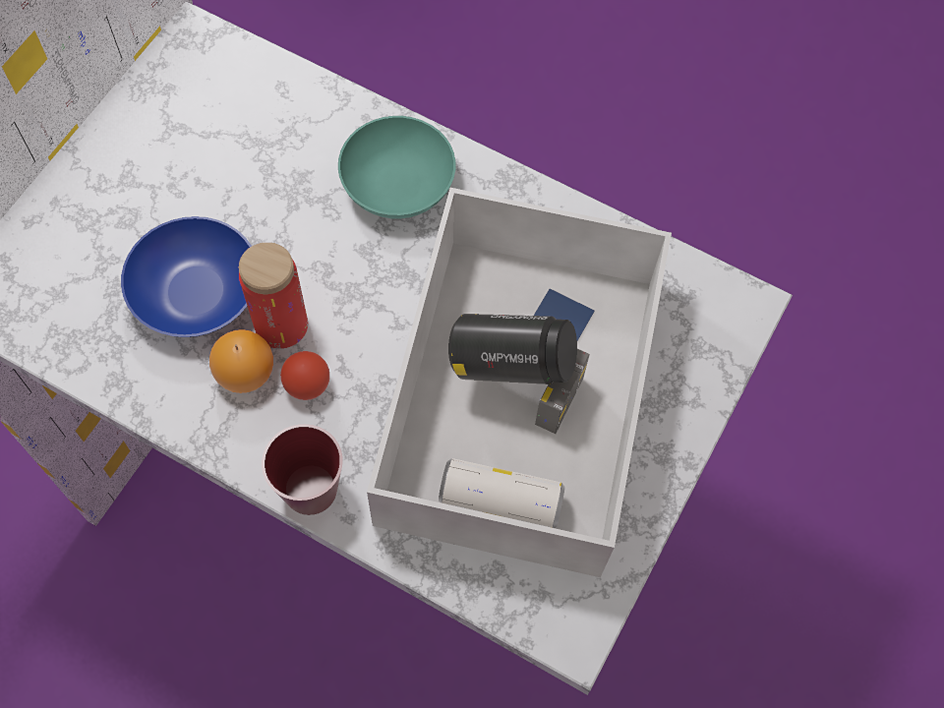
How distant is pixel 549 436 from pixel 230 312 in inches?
16.04

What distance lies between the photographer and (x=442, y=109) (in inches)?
104.69

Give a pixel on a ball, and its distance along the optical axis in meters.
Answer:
(305, 375), 1.405 meters

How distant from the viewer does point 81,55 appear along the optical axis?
1533 millimetres

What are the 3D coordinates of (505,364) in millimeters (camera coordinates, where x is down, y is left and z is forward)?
(11, -37, 1350)

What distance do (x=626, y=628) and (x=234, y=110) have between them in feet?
3.79

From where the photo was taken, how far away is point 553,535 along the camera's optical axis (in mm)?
1271

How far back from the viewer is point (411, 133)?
1580 millimetres

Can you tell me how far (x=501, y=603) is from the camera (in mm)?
1356

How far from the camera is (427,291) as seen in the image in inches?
54.32

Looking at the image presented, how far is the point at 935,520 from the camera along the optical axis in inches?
90.54

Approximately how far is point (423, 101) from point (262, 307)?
138.8cm

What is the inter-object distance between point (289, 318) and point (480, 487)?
0.29 m

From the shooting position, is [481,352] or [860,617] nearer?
[481,352]

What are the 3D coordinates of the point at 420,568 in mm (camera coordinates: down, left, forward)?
(238, 57, 1370)

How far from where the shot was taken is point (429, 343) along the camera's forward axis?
1482 mm

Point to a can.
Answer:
(501, 493)

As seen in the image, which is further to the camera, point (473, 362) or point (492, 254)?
point (492, 254)

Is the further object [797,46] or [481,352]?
[797,46]
